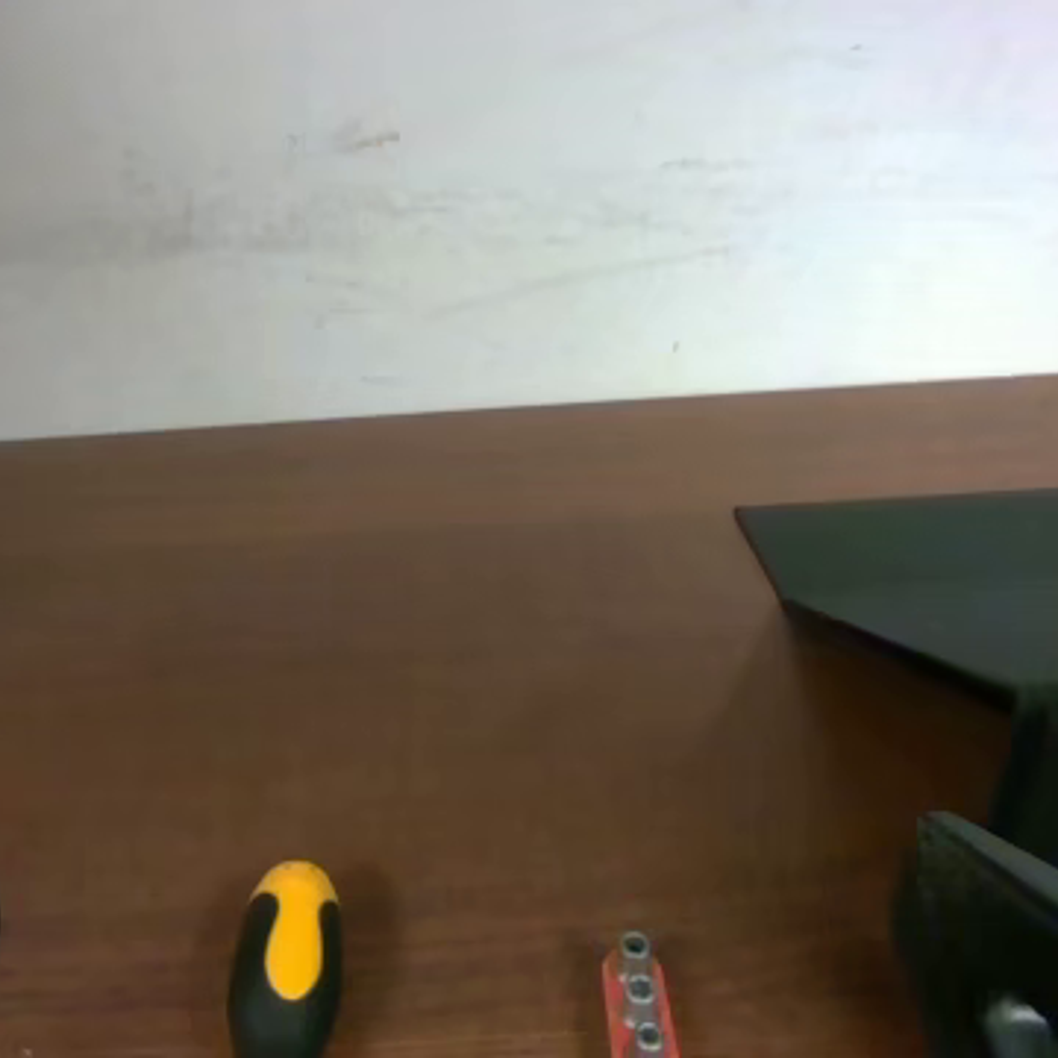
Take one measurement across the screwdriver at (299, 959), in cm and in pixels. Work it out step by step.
True span ≈ 2.7 cm
Opposite edges: (236, 959), (339, 959)
Span in the image = 339 - 236 = 103 px
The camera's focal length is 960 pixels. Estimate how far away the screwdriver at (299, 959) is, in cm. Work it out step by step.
Depth = focal length · true span / span in the image = 960 · 2.7 / 103 = 25.2 cm
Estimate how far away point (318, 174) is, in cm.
54.6
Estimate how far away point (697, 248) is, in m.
0.577
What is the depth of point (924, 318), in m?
0.604
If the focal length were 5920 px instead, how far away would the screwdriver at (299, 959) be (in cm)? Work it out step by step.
Depth = focal length · true span / span in the image = 5920 · 2.7 / 103 = 155.2 cm
